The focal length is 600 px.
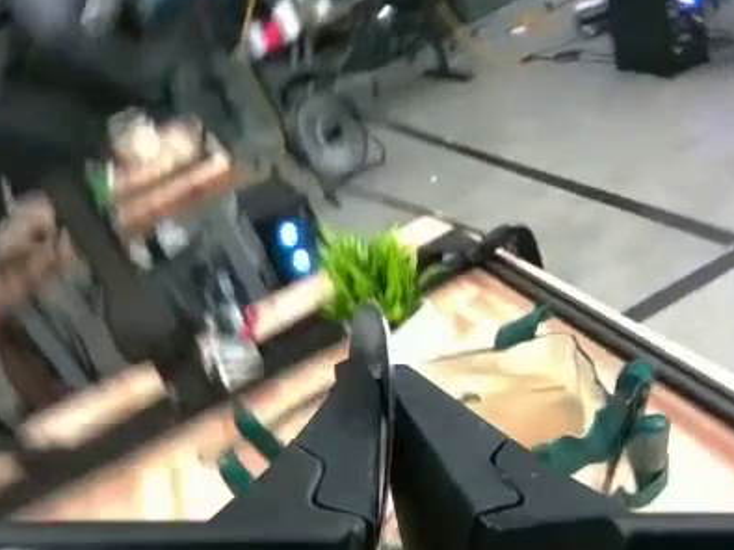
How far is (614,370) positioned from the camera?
0.519 metres

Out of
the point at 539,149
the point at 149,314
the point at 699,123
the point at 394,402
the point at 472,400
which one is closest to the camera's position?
the point at 394,402

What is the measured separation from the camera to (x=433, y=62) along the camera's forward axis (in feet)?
15.998

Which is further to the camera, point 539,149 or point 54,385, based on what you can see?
point 539,149

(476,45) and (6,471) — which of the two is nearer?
(6,471)

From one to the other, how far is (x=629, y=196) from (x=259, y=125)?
2664mm

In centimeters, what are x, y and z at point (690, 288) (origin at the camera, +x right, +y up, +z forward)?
(94.6, -4.2, 181.4)

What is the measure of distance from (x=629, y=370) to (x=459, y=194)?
2.684 metres

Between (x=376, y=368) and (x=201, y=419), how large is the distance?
619 millimetres

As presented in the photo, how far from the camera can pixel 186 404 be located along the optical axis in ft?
2.206

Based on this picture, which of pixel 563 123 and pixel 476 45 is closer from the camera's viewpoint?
pixel 563 123

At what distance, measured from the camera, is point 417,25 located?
15.600ft

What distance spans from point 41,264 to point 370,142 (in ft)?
8.524

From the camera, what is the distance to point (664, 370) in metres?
0.486

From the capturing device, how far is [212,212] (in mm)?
1622

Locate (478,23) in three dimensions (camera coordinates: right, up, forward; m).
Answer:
(0.928, 2.103, 5.158)

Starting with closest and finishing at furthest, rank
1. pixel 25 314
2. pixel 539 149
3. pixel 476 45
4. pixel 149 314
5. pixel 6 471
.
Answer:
pixel 149 314, pixel 6 471, pixel 25 314, pixel 539 149, pixel 476 45

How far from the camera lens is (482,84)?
164.69 inches

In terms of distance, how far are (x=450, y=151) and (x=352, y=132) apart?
0.580 metres

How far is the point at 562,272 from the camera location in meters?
2.109

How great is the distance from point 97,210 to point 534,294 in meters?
0.447

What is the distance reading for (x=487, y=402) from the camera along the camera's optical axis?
1.297 feet

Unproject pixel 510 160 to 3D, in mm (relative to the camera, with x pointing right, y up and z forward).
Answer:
(703, 562, 3042)
